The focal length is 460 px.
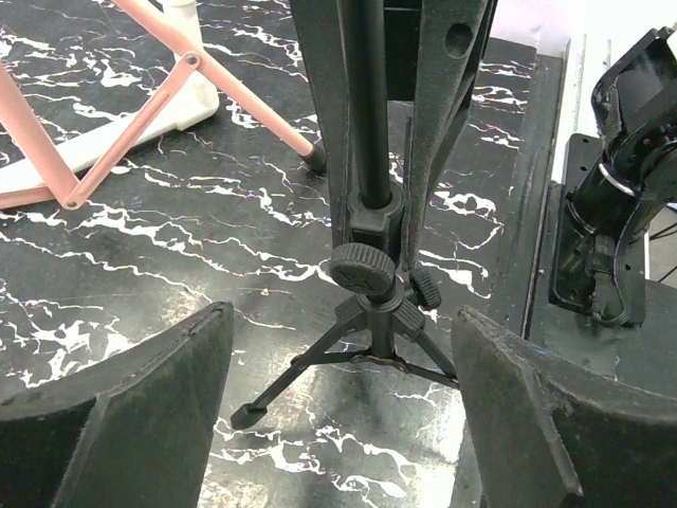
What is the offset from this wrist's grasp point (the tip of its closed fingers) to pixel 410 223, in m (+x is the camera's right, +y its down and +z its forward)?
(0.025, -0.030, 0.013)

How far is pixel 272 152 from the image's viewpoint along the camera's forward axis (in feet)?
1.404

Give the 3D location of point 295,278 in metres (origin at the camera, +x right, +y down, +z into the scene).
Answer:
(-0.033, 0.019, 0.354)

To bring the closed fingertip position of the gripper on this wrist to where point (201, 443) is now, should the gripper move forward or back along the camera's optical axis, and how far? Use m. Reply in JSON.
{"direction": "back", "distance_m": 0.033}

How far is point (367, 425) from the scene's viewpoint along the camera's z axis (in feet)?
0.966

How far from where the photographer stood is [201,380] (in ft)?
0.379

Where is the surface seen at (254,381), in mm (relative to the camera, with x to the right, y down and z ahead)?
(-56, 86, 308)

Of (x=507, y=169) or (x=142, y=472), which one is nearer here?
(x=142, y=472)

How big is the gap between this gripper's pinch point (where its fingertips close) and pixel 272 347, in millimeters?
186

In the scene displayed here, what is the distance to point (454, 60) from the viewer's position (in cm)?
13.8

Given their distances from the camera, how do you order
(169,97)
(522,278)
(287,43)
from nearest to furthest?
1. (169,97)
2. (522,278)
3. (287,43)

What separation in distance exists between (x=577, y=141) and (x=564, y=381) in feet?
1.413

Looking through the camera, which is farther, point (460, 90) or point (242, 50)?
point (242, 50)

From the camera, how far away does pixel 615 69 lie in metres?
0.310

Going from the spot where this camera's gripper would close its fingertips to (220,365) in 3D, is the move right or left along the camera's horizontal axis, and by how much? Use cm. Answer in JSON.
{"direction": "left", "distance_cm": 3.5}

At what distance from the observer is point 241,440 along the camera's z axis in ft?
0.942

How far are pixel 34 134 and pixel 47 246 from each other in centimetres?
10.5

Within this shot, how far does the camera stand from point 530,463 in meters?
0.083

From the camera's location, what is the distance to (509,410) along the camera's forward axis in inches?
3.68

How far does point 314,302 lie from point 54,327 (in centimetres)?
18.5

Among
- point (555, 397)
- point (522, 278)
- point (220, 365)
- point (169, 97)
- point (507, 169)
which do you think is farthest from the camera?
point (507, 169)

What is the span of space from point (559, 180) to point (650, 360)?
17.9 centimetres

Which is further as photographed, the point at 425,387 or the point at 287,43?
the point at 287,43

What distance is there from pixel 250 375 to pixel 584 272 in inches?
10.60

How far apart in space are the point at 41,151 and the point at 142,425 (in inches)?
11.40

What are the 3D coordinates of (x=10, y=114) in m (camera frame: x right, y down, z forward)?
(-0.197, -0.083, 0.276)

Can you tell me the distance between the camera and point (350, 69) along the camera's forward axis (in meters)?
0.112
